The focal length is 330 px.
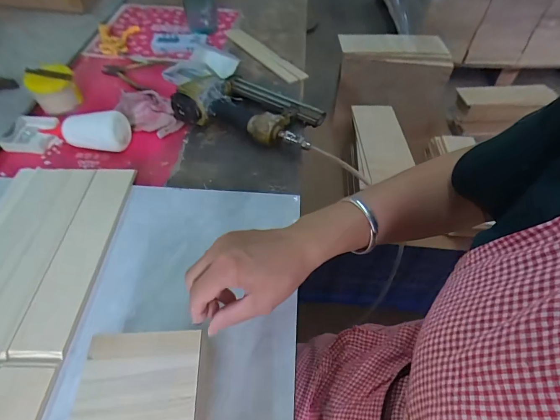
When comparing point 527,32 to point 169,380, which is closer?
point 169,380

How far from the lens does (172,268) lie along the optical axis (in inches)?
16.62

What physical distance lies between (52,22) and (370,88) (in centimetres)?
81.3

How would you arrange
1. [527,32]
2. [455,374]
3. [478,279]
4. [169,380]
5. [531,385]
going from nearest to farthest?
[531,385] < [455,374] < [478,279] < [169,380] < [527,32]

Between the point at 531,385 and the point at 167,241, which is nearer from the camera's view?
the point at 531,385

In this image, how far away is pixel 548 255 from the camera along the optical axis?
0.553 feet

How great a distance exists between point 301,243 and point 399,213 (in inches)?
4.20

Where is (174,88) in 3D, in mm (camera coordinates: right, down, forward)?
(-215, -246, 668)

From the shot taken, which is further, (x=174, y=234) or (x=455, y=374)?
(x=174, y=234)

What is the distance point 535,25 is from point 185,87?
1975mm

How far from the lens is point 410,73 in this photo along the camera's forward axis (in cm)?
87.5

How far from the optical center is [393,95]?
0.90 m

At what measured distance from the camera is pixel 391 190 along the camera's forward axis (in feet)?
1.11

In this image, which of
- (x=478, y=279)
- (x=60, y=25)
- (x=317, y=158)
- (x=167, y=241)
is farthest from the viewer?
(x=60, y=25)

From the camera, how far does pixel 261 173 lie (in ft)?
1.77

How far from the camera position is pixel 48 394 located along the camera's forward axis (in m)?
0.33

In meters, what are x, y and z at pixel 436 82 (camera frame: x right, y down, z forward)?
(0.426, -0.348, 0.898)

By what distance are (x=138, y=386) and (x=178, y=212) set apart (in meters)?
0.24

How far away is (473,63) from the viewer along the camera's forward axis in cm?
179.0

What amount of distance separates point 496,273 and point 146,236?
394 mm

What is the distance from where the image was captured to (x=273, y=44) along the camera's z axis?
0.81 m

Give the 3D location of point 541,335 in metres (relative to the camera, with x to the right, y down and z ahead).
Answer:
(0.115, 0.056, 0.145)

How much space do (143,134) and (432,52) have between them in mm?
741
